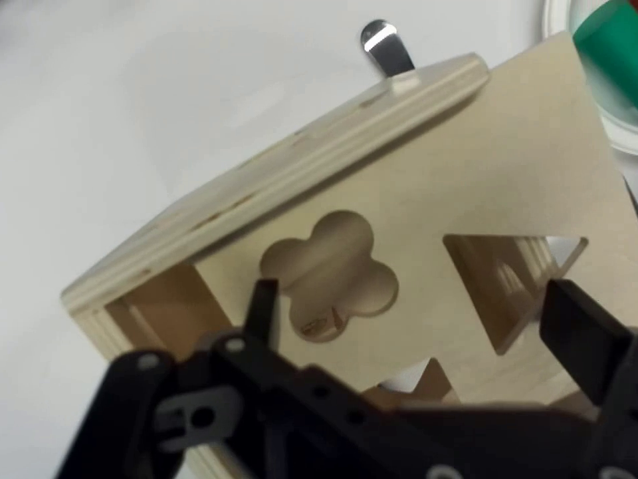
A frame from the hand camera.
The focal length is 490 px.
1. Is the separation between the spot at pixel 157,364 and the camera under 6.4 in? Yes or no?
Yes
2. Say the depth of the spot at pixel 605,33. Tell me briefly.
Its depth is about 10 in.
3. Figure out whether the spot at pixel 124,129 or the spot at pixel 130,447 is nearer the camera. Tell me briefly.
The spot at pixel 130,447, it seems.
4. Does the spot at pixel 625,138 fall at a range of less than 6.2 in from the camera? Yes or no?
No
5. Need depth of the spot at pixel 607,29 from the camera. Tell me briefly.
Close to 10 in.
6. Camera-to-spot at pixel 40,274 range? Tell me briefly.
Looks like 11 in.
